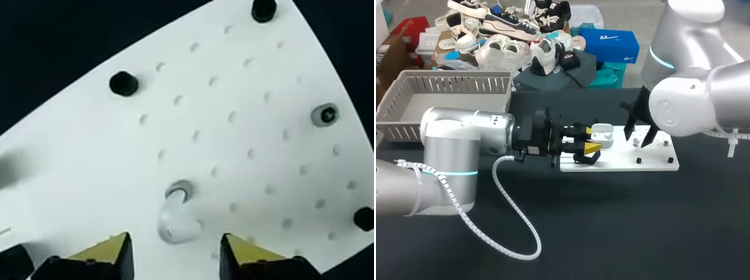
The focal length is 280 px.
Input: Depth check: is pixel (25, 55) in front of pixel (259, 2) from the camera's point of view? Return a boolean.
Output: False
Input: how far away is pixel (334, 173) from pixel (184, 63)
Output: Approximately 9.6 cm
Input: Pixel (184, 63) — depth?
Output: Approximately 13.9 cm
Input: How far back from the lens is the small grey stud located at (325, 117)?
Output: Approximately 12.3 cm
